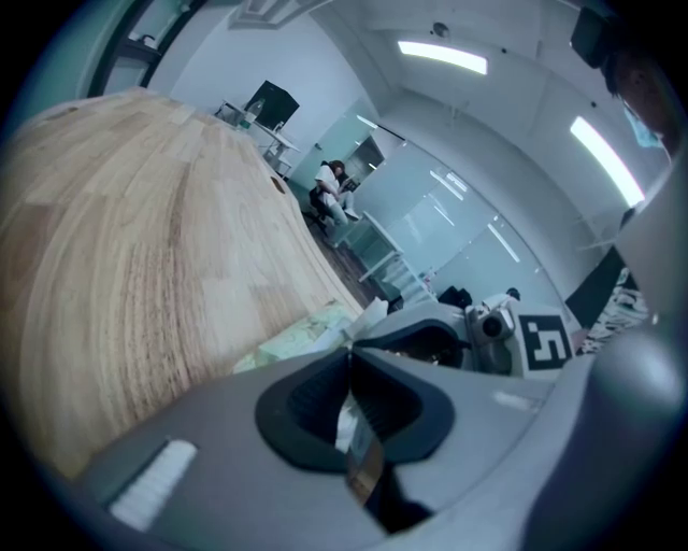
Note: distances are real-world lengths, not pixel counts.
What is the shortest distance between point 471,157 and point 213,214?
3.603m

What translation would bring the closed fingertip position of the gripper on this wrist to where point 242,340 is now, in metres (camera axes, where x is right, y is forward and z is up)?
(-0.111, 0.027, -0.020)

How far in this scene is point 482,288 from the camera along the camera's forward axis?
2030 mm

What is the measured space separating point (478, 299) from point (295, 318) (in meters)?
2.819

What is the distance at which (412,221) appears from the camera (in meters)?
2.640

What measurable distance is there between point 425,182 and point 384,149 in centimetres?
132.9

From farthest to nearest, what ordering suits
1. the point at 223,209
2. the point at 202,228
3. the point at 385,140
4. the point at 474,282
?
the point at 385,140 → the point at 474,282 → the point at 223,209 → the point at 202,228

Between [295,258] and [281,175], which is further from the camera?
[281,175]

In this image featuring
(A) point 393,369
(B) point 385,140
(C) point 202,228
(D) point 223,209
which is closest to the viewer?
(A) point 393,369

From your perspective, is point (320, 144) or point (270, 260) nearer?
point (270, 260)

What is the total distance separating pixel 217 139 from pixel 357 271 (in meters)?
2.332

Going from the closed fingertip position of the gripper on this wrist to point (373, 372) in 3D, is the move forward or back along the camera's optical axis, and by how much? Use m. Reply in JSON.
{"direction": "back", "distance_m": 0.031}

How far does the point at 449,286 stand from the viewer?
227.7 cm

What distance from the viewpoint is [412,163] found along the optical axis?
8.765 ft

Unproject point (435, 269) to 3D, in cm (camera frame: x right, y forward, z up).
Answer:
(145.1, 240.4, -3.9)

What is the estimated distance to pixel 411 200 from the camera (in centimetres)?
266.5

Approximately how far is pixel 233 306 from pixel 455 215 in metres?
3.007

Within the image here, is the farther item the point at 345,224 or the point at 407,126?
the point at 407,126

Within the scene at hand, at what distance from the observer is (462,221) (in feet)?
7.314

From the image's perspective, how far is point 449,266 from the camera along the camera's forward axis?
2.302 m

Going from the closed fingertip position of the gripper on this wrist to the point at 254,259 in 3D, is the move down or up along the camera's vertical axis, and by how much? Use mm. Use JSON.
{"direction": "up", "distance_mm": 64}

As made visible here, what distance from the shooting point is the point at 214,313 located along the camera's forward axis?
0.133 metres

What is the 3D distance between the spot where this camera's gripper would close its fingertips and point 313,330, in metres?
0.044

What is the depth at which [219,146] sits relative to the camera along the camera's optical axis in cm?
37.1

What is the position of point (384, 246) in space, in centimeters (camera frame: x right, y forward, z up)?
(68.2, 279.0, 35.7)

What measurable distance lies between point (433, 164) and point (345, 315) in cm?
342.3

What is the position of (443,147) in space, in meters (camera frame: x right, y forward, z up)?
(1.830, 2.349, 2.233)
